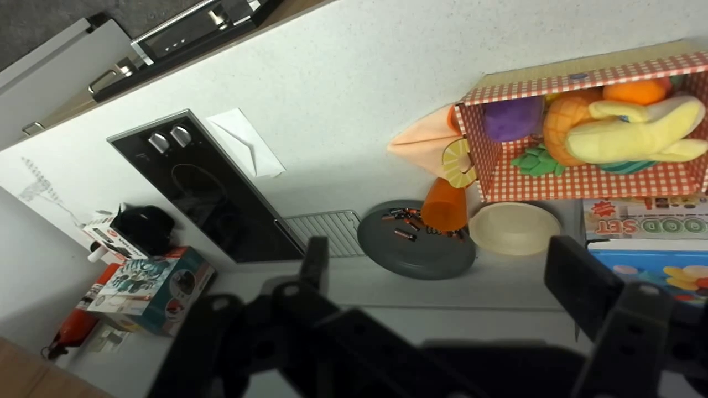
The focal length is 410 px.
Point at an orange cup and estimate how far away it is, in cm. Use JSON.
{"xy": [443, 211], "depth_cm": 69.9}
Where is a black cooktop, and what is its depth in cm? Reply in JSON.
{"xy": [170, 148], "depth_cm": 90.9}
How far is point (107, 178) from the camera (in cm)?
110.8
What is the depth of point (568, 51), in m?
0.520
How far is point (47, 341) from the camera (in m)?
1.493
